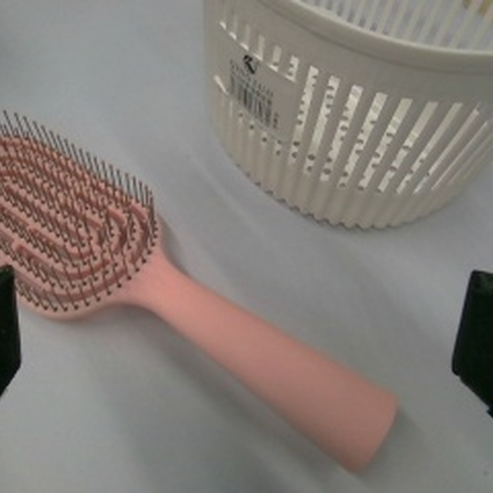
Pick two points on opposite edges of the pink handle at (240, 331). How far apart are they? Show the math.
True size ≈ 10.4 cm
Edges: (150, 261), (380, 440)
Size in pixels = √((380 − 150)² + (440 − 261)²) = 291 px
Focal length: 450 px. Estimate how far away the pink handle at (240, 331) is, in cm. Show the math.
Distance from the camera = focal length × true size ÷ size in pixels = 450 × 10.4 ÷ 291 = 16.1 cm
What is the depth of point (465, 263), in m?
0.21
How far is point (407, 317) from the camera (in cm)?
19.2
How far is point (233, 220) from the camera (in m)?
0.22
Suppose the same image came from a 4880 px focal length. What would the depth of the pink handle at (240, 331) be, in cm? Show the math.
Distance from the camera = focal length × true size ÷ size in pixels = 4880 × 10.4 ÷ 291 = 174.4 cm
